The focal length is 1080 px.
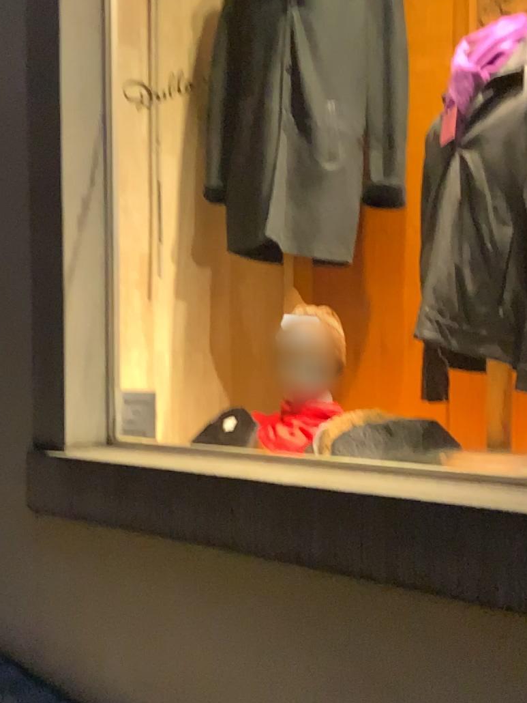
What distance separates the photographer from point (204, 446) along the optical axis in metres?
2.84

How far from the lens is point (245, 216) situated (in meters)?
3.13

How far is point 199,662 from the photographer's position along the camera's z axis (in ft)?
8.53

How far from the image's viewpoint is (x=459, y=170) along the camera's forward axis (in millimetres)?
2462

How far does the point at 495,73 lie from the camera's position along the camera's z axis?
2.61 metres

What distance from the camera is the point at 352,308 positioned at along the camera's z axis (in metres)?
3.43

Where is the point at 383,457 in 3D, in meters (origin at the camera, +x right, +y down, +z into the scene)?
(0.26, 0.23, 2.37)

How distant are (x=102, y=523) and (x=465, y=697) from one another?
1.21m

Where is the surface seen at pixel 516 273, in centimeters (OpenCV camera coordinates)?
(56, -17, 243)

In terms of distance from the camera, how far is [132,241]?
3247mm

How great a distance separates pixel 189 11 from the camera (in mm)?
3491

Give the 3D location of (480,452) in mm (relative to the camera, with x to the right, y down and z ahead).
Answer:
(567, 263, 2825)

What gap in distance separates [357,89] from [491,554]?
169cm

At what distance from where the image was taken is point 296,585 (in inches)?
90.6
